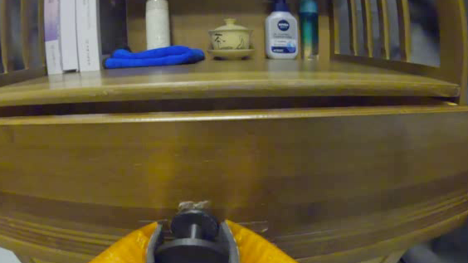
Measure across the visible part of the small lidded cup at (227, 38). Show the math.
Actual size ≈ 7.3 cm
Edges: (209, 38), (251, 38)
Size in pixels = 251 − 209 = 42 px
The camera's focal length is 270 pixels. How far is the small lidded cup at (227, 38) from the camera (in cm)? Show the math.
Depth = focal length × actual size ÷ size in pixels = 270 × 7.3 ÷ 42 = 46.9 cm
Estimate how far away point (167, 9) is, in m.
0.478
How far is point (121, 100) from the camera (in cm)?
16.2
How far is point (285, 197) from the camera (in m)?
0.160
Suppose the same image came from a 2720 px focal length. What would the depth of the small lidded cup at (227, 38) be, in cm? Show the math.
Depth = focal length × actual size ÷ size in pixels = 2720 × 7.3 ÷ 42 = 472.8 cm
